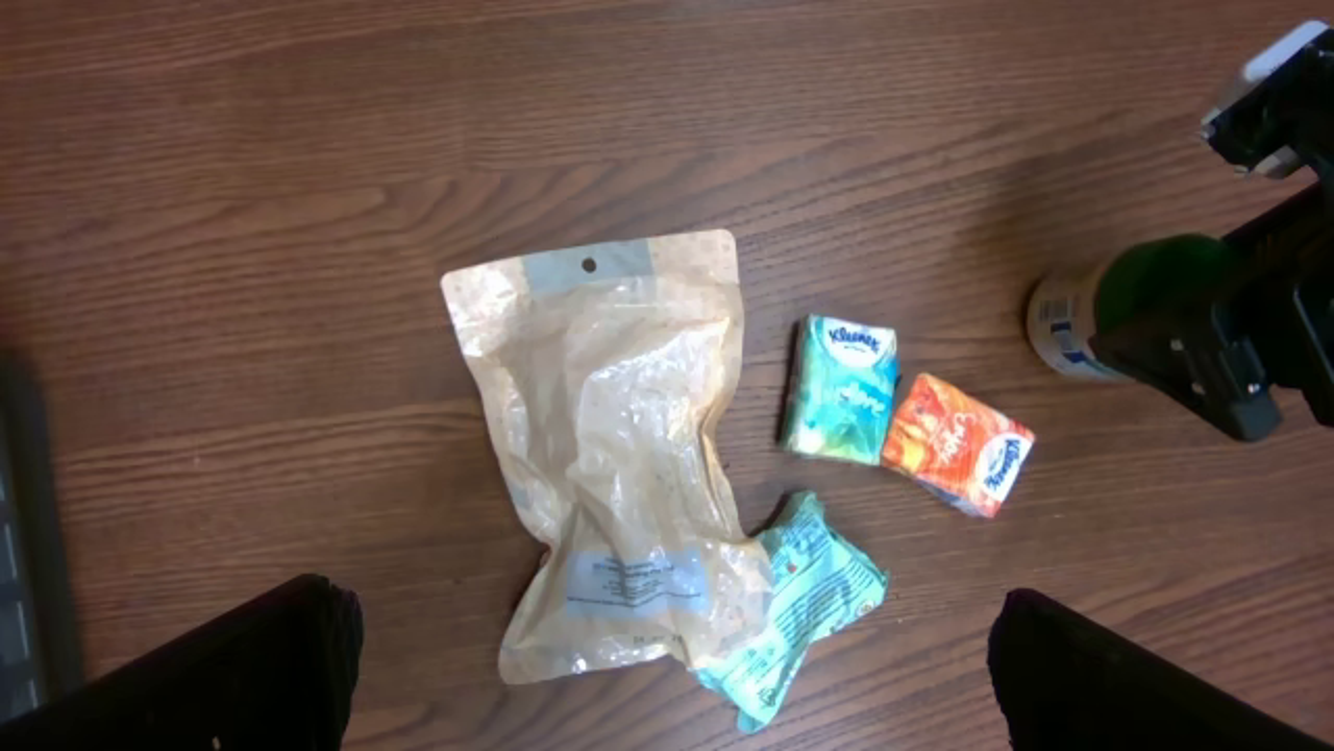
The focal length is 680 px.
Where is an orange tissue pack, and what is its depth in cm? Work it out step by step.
Position in the image: (959, 443)
Edges: (894, 413), (1013, 479)
Span in the image = √((1013 - 894)² + (479 - 413)²) = 136 px
Physical span ≈ 7.3 cm
Distance from the camera = focal length · physical span / span in the image = 680 · 7.3 / 136 = 36.5 cm
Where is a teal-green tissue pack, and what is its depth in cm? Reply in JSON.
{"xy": [841, 386], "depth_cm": 36.0}
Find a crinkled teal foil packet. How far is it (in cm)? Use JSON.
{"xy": [803, 606], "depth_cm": 35.4}
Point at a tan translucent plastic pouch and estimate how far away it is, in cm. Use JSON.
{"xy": [615, 449], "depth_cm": 33.2}
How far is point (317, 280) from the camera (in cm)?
36.9
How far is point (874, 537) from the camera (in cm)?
38.7
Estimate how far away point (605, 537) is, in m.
0.330
